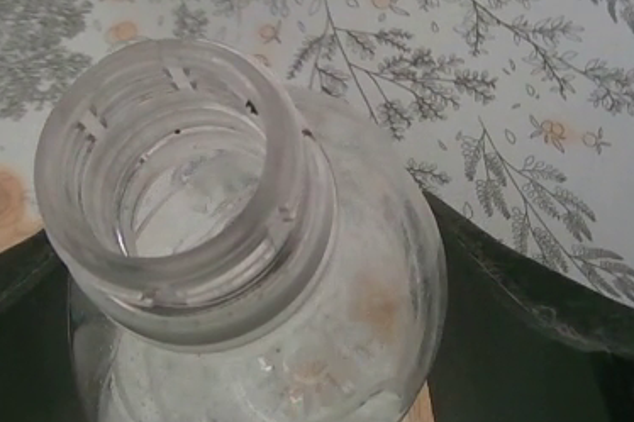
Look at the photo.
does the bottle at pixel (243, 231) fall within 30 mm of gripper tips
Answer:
No.
